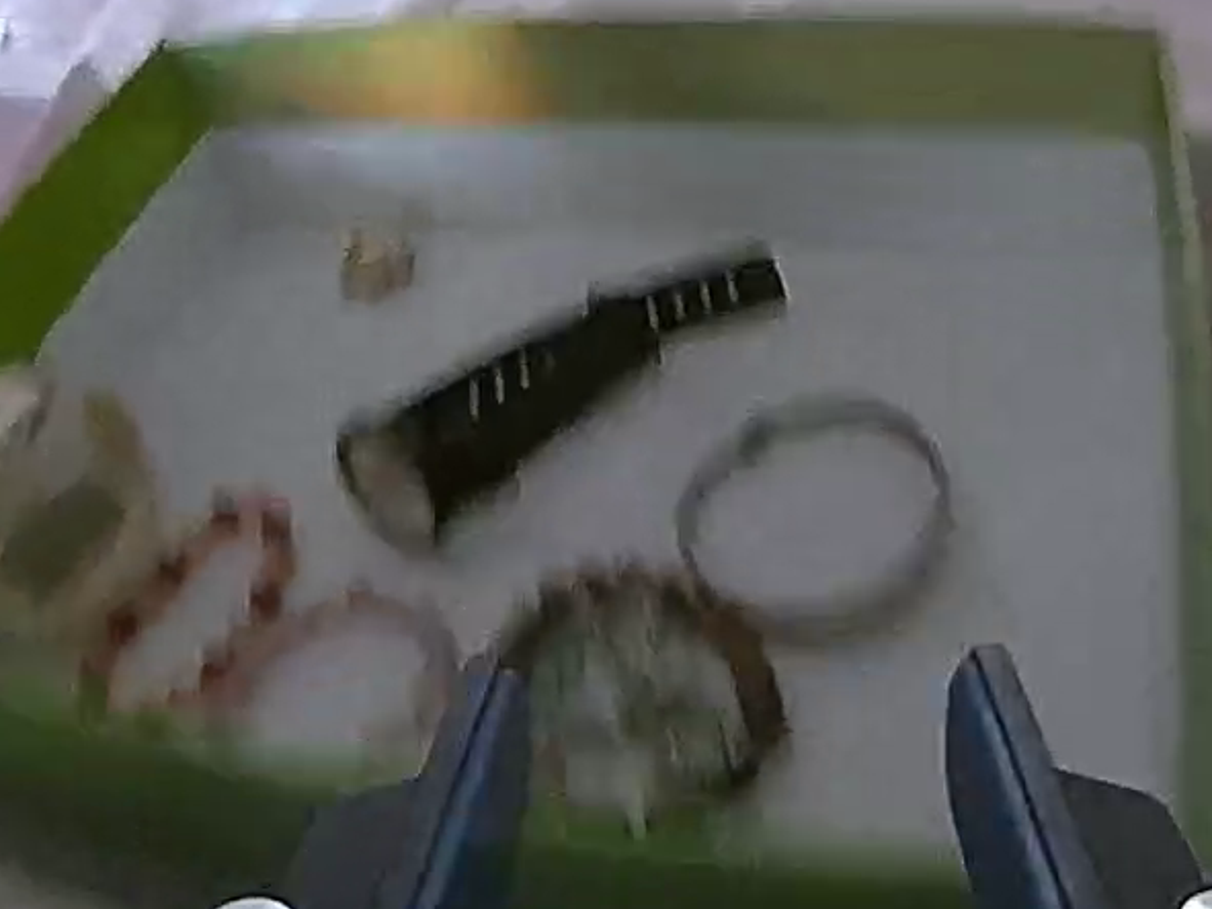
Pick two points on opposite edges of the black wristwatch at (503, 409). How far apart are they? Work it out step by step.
Actual size ≈ 10.7 cm
Opposite edges: (358, 509), (731, 254)
Apparent size = √((731 - 358)² + (509 - 254)²) = 452 px
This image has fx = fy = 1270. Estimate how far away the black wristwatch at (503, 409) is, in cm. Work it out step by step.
Depth = focal length × actual size / apparent size = 1270 × 10.7 / 452 = 30.1 cm
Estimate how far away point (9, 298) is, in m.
0.28
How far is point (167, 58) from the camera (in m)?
0.33
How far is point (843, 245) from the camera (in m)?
0.32
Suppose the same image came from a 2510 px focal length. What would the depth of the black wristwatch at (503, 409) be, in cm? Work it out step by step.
Depth = focal length × actual size / apparent size = 2510 × 10.7 / 452 = 59.4 cm
